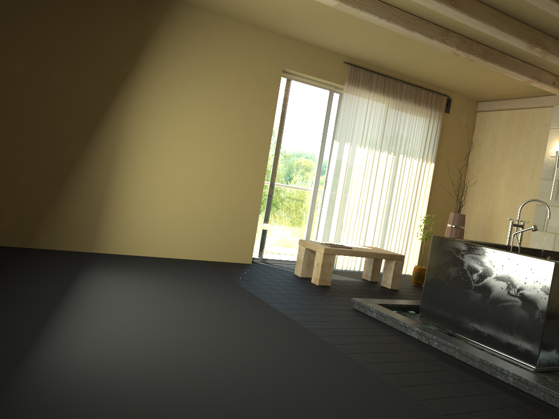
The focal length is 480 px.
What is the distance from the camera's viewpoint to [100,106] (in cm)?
472

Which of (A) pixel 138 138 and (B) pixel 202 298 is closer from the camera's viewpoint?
(B) pixel 202 298

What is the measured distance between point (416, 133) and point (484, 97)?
1.19 meters

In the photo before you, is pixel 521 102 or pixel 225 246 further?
pixel 521 102

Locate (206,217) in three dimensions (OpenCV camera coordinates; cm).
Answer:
(-81, 17, 535)

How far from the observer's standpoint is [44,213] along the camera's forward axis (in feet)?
15.0

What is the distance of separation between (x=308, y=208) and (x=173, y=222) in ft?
5.89

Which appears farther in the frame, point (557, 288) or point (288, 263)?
point (288, 263)

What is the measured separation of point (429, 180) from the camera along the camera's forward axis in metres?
6.82

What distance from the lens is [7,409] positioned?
5.69 ft

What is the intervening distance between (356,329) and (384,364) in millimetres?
675

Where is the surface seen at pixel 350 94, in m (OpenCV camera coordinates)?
(0.89, -1.35, 6.04)

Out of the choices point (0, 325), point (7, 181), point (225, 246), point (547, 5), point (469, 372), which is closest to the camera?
point (0, 325)

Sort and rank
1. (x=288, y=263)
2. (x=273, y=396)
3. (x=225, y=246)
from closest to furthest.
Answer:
1. (x=273, y=396)
2. (x=225, y=246)
3. (x=288, y=263)

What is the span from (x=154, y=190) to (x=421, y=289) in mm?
3302

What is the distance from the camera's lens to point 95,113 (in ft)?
15.4

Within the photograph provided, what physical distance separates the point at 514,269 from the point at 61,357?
289cm

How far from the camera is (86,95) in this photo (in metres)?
4.65

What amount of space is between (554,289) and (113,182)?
3.93 m

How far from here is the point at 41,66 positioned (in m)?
4.45

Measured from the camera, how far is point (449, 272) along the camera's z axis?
12.7 ft

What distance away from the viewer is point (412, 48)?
5245mm

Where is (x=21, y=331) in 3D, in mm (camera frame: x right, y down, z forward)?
(-1328, 665, 2486)
